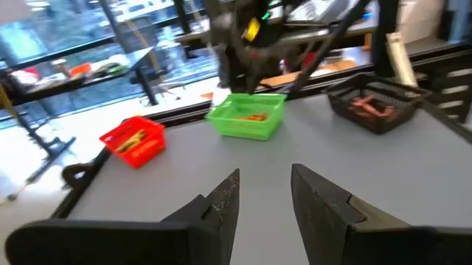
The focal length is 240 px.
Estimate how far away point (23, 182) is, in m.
2.301
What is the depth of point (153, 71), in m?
2.390
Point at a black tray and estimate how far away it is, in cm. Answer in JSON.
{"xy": [395, 95], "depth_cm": 46.7}
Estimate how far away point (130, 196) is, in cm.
46.5
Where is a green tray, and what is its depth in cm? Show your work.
Pixel: (241, 105)
Edge pixels: (209, 112), (282, 117)
Apparent size = sqrt((282 - 209)^2 + (117 - 112)^2) = 73 px
True size ≈ 16.5 cm
Distance from the camera = focal length * true size / apparent size = 240 * 16.5 / 73 = 54.2 cm
